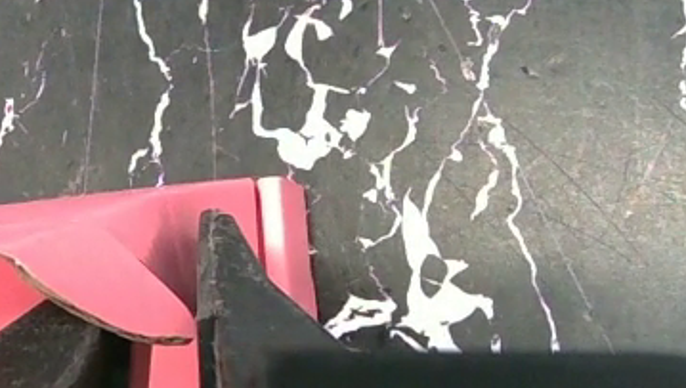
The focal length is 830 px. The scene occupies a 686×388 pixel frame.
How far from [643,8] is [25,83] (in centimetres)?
16.5

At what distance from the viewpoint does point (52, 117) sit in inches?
9.02

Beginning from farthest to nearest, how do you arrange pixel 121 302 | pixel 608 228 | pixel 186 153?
pixel 186 153, pixel 608 228, pixel 121 302

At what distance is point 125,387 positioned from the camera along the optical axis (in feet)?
0.369

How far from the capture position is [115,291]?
105 millimetres

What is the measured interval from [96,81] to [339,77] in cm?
7.0

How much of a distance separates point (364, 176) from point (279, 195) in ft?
0.072

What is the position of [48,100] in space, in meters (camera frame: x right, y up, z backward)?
(-0.085, 0.027, -0.230)

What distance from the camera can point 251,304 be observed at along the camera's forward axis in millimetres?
98

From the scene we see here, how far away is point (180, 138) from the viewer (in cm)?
22.0

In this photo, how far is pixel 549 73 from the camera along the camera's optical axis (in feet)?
0.666

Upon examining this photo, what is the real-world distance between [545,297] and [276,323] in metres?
0.118

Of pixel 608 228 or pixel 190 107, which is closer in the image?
pixel 608 228

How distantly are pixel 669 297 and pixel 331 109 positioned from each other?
0.087 metres

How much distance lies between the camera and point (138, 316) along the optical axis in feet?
0.334

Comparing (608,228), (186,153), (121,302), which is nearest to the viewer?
(121,302)

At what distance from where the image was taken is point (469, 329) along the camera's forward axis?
0.661 feet

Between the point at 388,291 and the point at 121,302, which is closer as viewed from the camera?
the point at 121,302

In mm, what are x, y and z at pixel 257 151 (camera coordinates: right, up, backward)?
(-23, 11, -216)

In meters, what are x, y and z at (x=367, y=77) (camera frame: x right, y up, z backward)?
(0.006, 0.030, -0.212)

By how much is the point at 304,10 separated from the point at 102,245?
0.115 meters

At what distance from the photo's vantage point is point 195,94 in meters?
0.221

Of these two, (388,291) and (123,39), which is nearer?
(388,291)
